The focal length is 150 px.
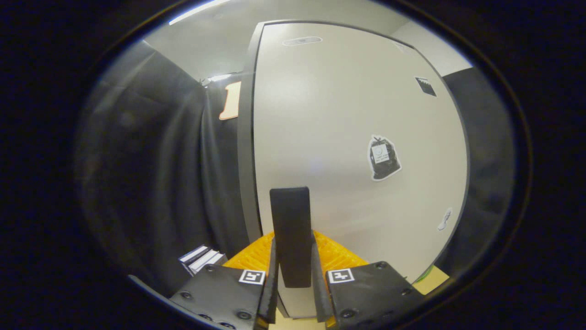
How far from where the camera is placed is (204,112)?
851 mm

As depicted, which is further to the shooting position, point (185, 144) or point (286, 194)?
point (185, 144)

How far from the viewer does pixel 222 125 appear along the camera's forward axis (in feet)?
2.74

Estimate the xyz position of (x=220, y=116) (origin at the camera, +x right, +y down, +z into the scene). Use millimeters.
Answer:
(-505, -415, 850)

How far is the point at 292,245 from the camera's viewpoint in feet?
0.36

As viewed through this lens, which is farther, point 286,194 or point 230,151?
point 230,151

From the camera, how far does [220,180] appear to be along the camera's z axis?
808 mm

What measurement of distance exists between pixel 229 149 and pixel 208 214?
49.5 centimetres

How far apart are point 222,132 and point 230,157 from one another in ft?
0.66

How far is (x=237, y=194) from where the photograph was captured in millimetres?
802

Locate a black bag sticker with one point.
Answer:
(383,158)

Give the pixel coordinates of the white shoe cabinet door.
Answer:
(339, 128)

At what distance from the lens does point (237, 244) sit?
2.531ft

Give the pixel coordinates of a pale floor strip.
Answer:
(432, 280)

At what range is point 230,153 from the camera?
0.82 meters

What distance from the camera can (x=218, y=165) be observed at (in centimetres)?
81.3

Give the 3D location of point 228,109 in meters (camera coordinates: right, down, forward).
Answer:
(-0.443, -0.460, 0.830)

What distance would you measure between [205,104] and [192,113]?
15.3cm

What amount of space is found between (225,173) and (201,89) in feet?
2.65
